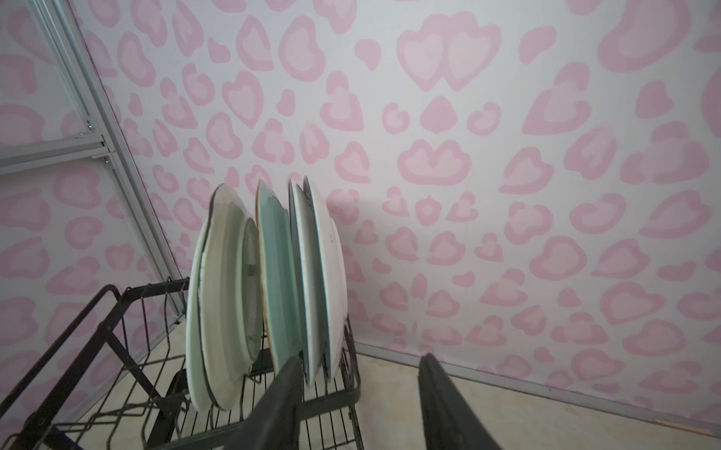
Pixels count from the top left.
Q1. how far away is the surface at 302,134 from the camera in this shot
Use a full sentence.
A1. The surface at 302,134 has a depth from the camera of 15.9 inches.

Q2. From the camera's point of view, which is nearer: the surface at 442,433 or the surface at 644,27? Use a full sentence.
A2. Looking at the surface at 442,433 and the surface at 644,27, the camera sits closer to the surface at 442,433.

Q3. Which has more distance from the camera: the surface at 457,408 or the surface at 543,265? Use a full sentence.
A3. Of the two, the surface at 543,265 and the surface at 457,408, the farther is the surface at 543,265.

Q4. how far the surface at 543,265 from the surface at 644,27
Use a full sentence.
A4. Measured point to point, the surface at 543,265 and the surface at 644,27 are 11.0 inches apart.

Q5. Let me know the depth of the surface at 252,236. Use a full sentence.
A5. From where the picture was taken, the surface at 252,236 is about 9.6 inches away.

Q6. depth of the surface at 521,162
Use a full sentence.
A6. Measured from the camera, the surface at 521,162 is 13.3 inches away.

